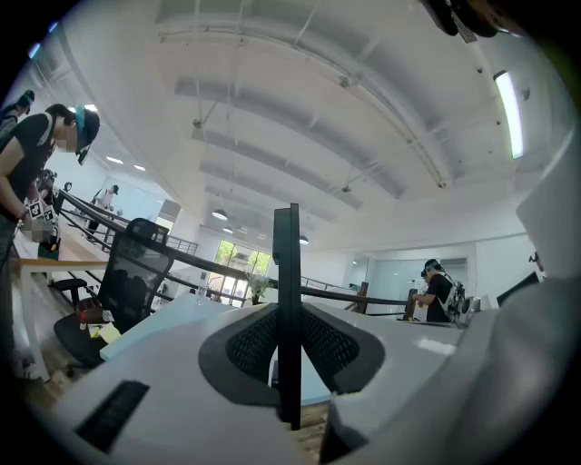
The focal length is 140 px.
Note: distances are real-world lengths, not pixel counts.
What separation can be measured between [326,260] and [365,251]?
1923 mm

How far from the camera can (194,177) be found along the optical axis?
4.358 meters

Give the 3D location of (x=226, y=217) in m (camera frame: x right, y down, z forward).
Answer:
(-2.147, -0.531, 4.382)

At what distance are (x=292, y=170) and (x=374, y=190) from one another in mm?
2324

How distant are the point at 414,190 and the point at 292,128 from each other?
127.39 inches

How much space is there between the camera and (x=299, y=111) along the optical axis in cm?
202.7

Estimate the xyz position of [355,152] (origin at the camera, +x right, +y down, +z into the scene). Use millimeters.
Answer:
(1382, -1718, 2497)

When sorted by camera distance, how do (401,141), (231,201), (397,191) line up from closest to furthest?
(401,141) < (397,191) < (231,201)

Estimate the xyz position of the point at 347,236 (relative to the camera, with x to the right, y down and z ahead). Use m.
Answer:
(1.999, 0.119, 4.585)

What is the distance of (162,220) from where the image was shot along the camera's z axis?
421.9cm

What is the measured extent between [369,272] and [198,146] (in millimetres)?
7518

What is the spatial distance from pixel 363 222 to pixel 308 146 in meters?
2.876

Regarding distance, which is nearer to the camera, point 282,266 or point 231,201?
point 282,266

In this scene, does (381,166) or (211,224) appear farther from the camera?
(211,224)

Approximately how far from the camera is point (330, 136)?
2363 mm

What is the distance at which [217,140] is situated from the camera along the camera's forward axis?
3.114m

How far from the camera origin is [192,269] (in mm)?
6336

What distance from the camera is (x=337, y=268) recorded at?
4.808m

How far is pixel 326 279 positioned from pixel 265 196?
400.9 cm

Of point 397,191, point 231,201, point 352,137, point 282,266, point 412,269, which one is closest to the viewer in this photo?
point 282,266

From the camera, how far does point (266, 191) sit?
4.952 metres

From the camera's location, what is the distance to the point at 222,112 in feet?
7.363

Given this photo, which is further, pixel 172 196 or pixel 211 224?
pixel 211 224
